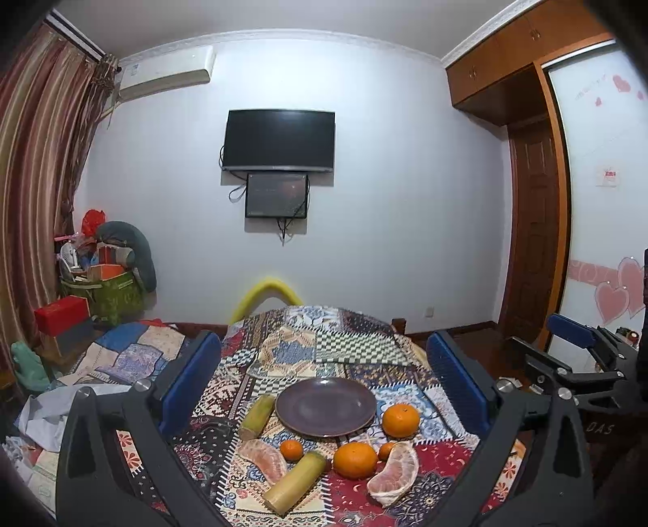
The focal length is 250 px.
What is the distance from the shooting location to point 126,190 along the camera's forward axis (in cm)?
136.5

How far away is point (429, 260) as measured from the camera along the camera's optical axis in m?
1.817

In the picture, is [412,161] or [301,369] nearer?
[301,369]

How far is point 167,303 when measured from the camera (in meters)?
1.547

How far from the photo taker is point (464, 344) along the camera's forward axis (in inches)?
71.67

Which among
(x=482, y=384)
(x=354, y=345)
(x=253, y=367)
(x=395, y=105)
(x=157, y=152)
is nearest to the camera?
(x=482, y=384)

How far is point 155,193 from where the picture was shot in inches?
55.88

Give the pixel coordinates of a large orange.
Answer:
(401,420)

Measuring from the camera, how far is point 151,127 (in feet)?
4.360

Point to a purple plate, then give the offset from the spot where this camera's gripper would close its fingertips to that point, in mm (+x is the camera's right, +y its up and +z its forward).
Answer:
(326, 407), offset (3, -249, 296)

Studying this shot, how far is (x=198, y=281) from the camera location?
1565 mm

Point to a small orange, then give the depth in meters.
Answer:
(291, 450), 0.290 meters

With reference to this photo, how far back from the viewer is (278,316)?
33.66 inches

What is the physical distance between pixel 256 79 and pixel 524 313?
2874mm

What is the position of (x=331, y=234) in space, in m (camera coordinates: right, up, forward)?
(0.042, 0.177, 1.665)

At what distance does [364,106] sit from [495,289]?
78.82 inches

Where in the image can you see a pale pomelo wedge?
[393, 474]

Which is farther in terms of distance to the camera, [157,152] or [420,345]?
[420,345]

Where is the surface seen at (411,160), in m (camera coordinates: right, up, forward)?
(0.639, 0.744, 1.663)

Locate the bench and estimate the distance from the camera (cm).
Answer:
[356, 352], 69.3 cm

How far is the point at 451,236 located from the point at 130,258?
93.31 inches

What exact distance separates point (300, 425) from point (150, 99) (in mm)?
2234
